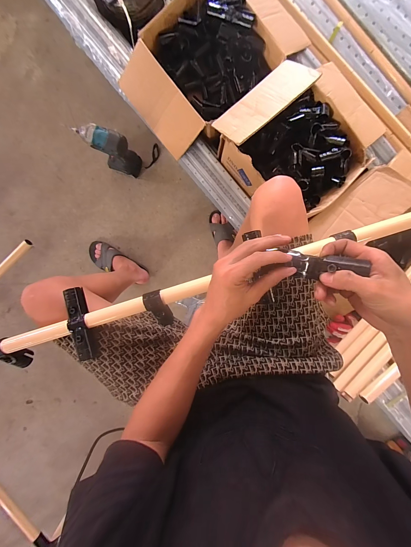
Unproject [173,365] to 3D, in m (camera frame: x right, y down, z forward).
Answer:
(-0.048, 0.139, 0.360)

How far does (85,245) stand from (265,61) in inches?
33.74

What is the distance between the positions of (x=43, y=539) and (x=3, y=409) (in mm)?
526

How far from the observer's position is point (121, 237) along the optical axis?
942mm

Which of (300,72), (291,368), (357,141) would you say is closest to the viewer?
(291,368)

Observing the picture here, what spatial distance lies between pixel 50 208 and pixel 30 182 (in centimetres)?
12.6

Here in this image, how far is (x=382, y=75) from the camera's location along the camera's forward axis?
75.7 centimetres

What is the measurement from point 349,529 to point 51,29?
4.826ft

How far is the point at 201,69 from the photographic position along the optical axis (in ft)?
2.417

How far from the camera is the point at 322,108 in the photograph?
666 millimetres

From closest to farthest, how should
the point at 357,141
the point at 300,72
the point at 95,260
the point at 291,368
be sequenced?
1. the point at 291,368
2. the point at 300,72
3. the point at 357,141
4. the point at 95,260

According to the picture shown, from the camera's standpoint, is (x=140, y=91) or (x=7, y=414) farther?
(x=7, y=414)

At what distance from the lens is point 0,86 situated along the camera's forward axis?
91.0 centimetres

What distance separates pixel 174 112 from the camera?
0.693m

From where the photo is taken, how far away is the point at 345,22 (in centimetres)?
74.7

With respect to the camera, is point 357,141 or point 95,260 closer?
point 357,141

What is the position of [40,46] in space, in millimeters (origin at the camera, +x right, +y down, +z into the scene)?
(-604, -834, 876)

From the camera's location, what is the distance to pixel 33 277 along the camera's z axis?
90.5cm

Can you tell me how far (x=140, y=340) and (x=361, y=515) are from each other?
0.377m

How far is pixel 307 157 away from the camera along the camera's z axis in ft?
2.219

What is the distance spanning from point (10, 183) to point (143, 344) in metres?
0.928

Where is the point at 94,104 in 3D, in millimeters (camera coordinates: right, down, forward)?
(-422, -640, 904)
